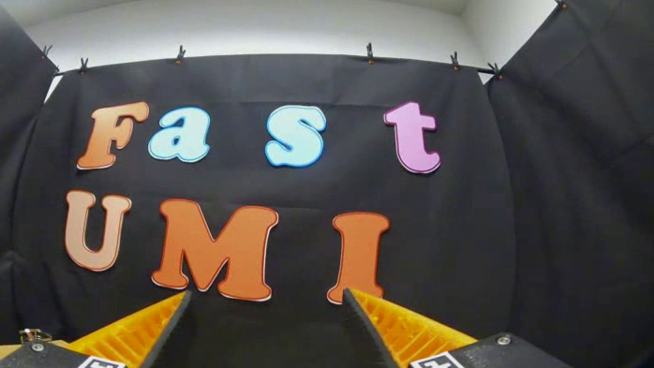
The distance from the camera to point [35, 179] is 69.2 centimeters.
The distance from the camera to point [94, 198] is 74.2 centimeters.
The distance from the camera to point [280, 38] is 232.9 centimeters.
